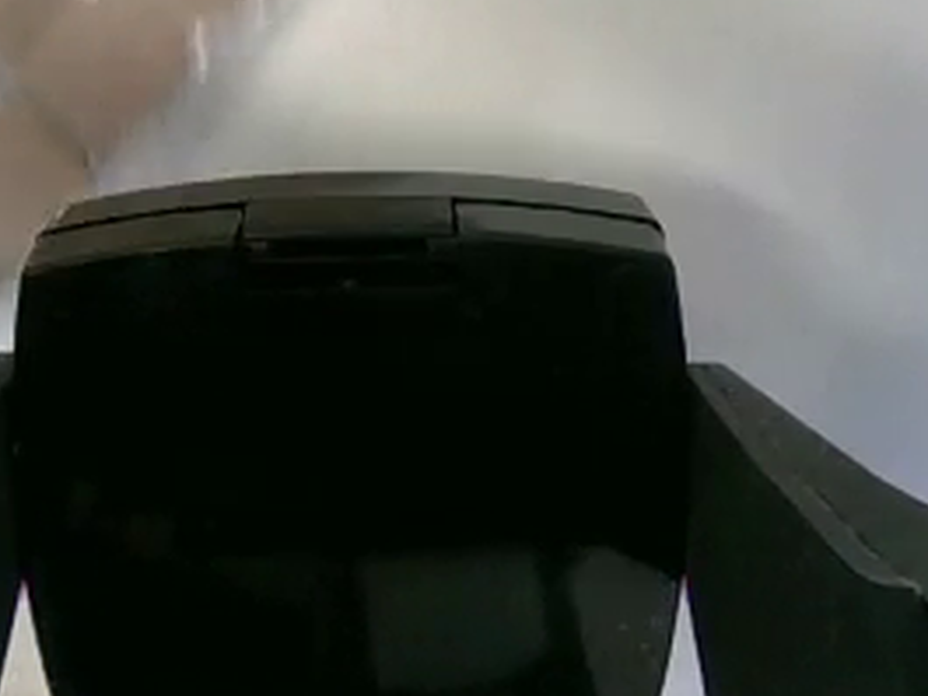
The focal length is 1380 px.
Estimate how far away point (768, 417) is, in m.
0.12
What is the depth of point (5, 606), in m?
0.14
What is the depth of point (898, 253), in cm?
19.8
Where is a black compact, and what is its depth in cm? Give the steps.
Position in the image: (351, 431)
Endpoints: (15, 487), (684, 487)
Apparent size = 684 - 15 = 669 px
True size ≈ 6.6 cm
Depth = focal length * true size / apparent size = 1380 * 6.6 / 669 = 13.6 cm
